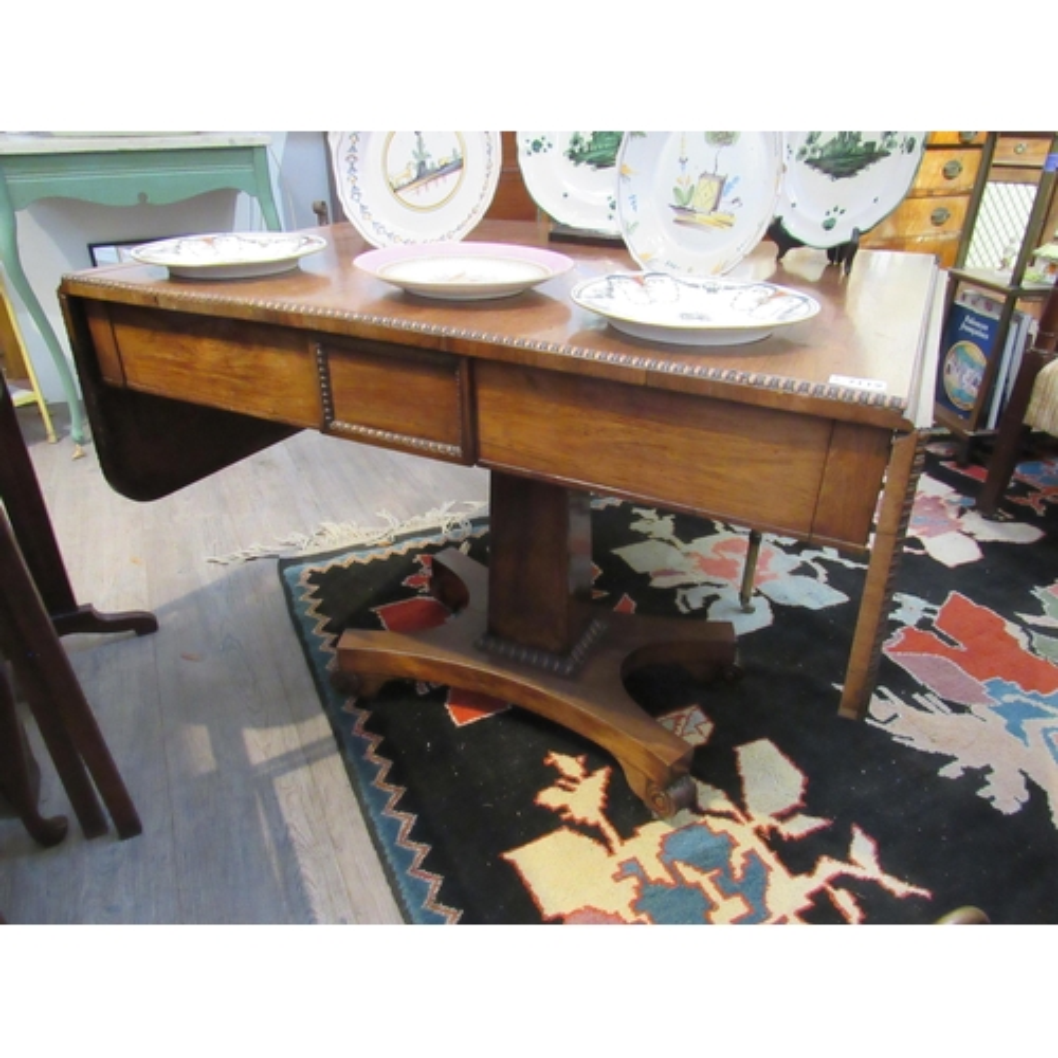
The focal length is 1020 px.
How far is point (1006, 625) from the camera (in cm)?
176.7
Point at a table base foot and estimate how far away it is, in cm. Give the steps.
Position in the image: (555, 690)
Opposite edges: (348, 631), (733, 673)
Span in the image = √((733 - 348)² + (673 - 631)²) = 387 px
Real span ≈ 56.8 cm
Depth = focal length · real span / span in the image = 1020 · 56.8 / 387 = 149.7 cm
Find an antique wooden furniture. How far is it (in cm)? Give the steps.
Position in the image: (538, 443)
Opposite edges: (81, 373), (906, 500)
Span in the image = √((906 - 81)² + (500 - 373)²) = 835 px
Real span ≈ 92.9 cm
Depth = focal length · real span / span in the image = 1020 · 92.9 / 835 = 113.5 cm
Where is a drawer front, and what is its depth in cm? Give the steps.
Position in the image: (684, 453)
Opposite edges: (481, 411), (874, 491)
Span in the image = √((874 - 481)² + (491 - 411)²) = 401 px
Real span ≈ 39.2 cm
Depth = focal length · real span / span in the image = 1020 · 39.2 / 401 = 99.7 cm
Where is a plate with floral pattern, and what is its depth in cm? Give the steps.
Position in the image: (415, 183)
Opposite edges: (335, 183), (498, 180)
Span in the image = √((498 - 335)² + (183 - 180)²) = 163 px
Real span ≈ 22.7 cm
Depth = focal length · real span / span in the image = 1020 · 22.7 / 163 = 142.0 cm
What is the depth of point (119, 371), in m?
1.336
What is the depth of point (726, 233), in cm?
122.5
